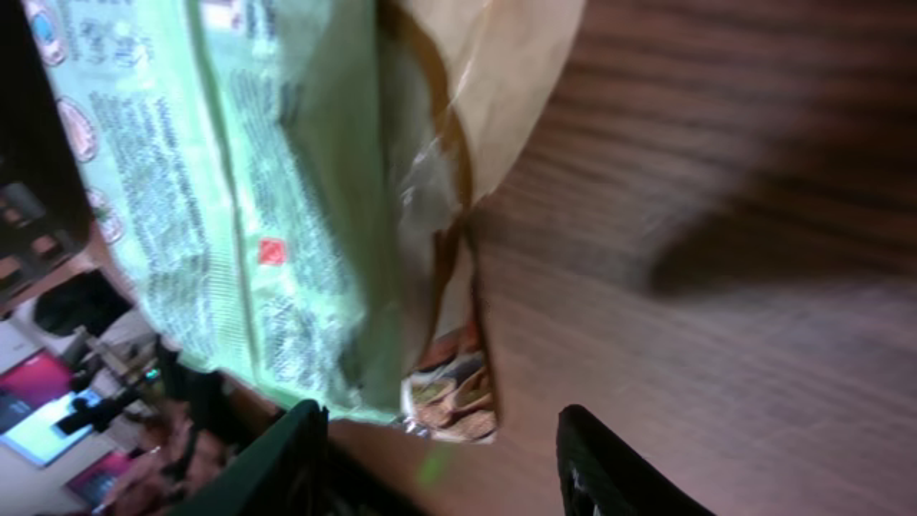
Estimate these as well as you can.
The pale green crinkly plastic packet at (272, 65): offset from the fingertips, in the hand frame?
Roughly 2.7 cm to the left, 6.8 cm up and 0.2 cm forward.
